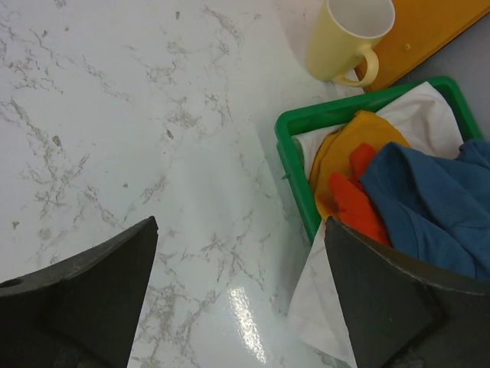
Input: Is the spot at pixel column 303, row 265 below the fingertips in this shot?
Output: yes
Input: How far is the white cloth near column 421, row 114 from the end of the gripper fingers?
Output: 0.320 m
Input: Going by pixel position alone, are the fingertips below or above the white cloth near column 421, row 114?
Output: below
